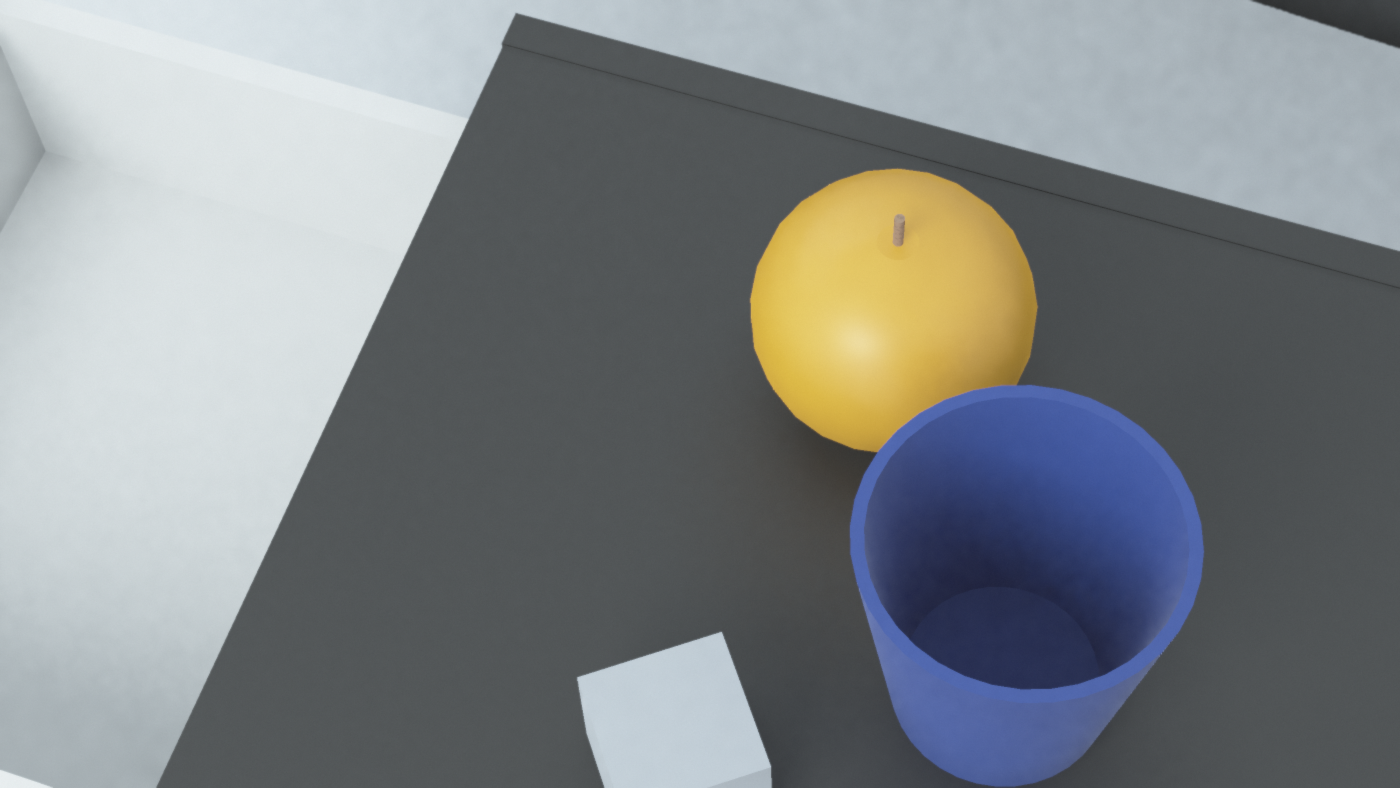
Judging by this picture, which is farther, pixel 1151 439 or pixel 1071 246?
pixel 1071 246

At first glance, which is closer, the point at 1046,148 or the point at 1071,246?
the point at 1071,246

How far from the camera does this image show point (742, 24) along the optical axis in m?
1.141

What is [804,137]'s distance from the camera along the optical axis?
71.4 centimetres

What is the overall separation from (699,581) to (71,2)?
2.001ft

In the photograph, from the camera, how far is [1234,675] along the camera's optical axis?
0.637 meters

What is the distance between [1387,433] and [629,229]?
0.199m

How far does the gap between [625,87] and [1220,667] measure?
22.3cm

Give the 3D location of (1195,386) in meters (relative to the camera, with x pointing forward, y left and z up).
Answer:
(0.675, -0.124, 0.002)

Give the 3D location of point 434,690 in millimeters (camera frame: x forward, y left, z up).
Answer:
(641, 63, -71)

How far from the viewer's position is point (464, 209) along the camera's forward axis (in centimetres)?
70.6

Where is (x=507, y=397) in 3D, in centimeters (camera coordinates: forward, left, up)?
(67.9, 4.9, -0.1)

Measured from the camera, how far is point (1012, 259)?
63.3 cm

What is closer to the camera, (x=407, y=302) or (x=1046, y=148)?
(x=407, y=302)

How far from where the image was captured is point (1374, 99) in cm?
111.4

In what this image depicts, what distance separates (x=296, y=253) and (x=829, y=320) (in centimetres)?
25.5

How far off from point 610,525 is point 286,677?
0.086 m

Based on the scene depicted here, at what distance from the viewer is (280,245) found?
0.825 m

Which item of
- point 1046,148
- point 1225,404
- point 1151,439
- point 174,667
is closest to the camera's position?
point 1151,439

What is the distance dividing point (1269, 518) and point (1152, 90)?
0.491m

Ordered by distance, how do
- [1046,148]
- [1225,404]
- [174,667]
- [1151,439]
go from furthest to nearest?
[1046,148], [174,667], [1225,404], [1151,439]

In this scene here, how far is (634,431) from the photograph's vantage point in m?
0.673

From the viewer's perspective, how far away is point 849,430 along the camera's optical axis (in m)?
0.635
